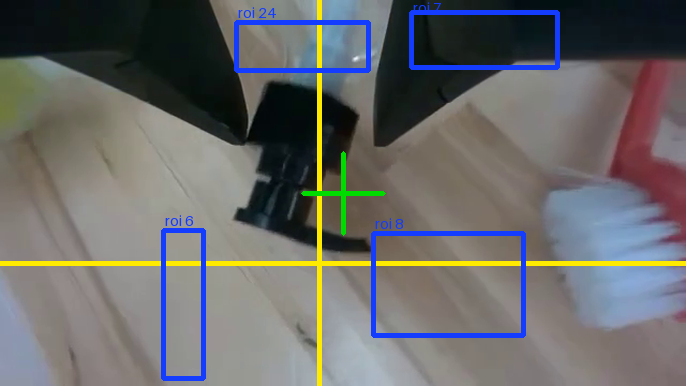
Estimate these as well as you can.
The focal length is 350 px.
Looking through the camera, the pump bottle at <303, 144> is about 104 mm away.
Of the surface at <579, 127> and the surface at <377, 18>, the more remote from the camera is the surface at <377, 18>.
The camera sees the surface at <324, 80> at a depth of 145 mm.
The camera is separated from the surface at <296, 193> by 107 mm.
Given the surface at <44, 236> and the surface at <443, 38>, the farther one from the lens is the surface at <44, 236>.
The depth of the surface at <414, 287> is 125 mm.
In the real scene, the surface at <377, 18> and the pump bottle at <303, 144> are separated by 83 mm, point to point.
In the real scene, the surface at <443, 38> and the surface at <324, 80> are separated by 97 mm, point to point.
